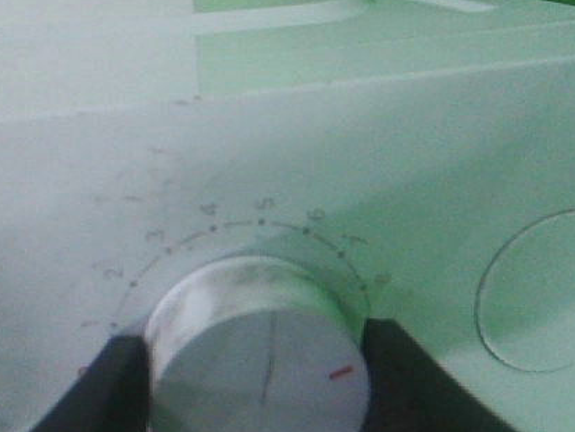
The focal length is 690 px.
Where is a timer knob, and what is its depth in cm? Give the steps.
Pixel: (259, 366)
Endpoints: (153, 380), (363, 367)
Apparent span = sqrt((363 - 153)^2 + (380 - 367)^2) = 210 px
True span ≈ 3.3 cm
Distance from the camera = focal length * true span / apparent span = 690 * 3.3 / 210 = 10.8 cm
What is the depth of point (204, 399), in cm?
10.8
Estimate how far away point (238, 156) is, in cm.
11.4
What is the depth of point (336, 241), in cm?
12.3
